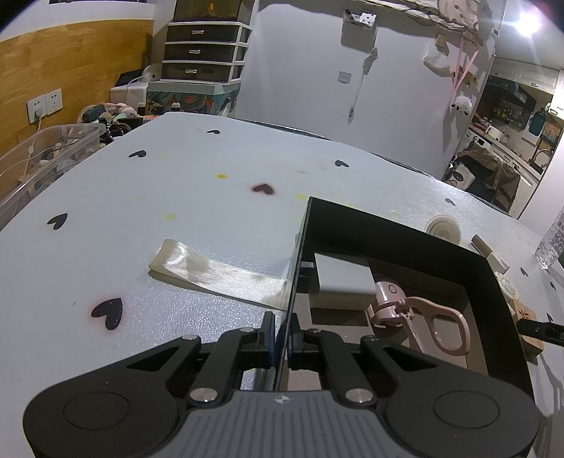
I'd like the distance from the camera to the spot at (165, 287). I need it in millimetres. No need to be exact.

Close to 201 millimetres.

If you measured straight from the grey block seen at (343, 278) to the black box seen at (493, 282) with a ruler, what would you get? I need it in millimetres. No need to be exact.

approx 155 millimetres

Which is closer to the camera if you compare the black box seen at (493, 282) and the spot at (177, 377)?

The closer one is the spot at (177, 377).

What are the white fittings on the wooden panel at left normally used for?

They are electrical outlets, used to plug in and power devices.

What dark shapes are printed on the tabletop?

Small hearts

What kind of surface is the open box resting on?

It is resting on a large white table.

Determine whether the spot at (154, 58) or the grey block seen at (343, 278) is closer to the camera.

It's the grey block seen at (343, 278).

